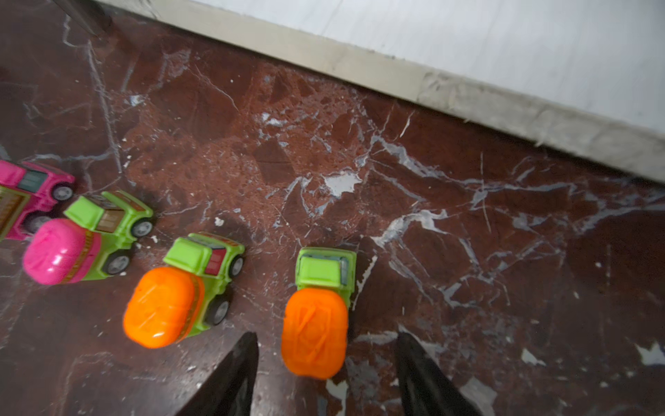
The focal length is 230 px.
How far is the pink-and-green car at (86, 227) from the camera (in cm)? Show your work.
True size: about 4.4 cm
Edges: (82, 195), (93, 279)
Size in pixels = sqrt((93 - 82)^2 + (279 - 195)^2) = 85 px
Depth = focal length * true size / size in pixels = 230 * 4.4 / 85 = 11.9 cm
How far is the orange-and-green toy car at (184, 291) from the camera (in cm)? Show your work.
True size: about 4.2 cm
Edges: (142, 278), (229, 306)
Size in pixels = sqrt((229 - 142)^2 + (306 - 278)^2) = 91 px
Depth = focal length * true size / size in pixels = 230 * 4.2 / 91 = 10.6 cm
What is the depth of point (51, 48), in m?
0.212
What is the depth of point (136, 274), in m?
0.142
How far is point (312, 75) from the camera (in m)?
0.167
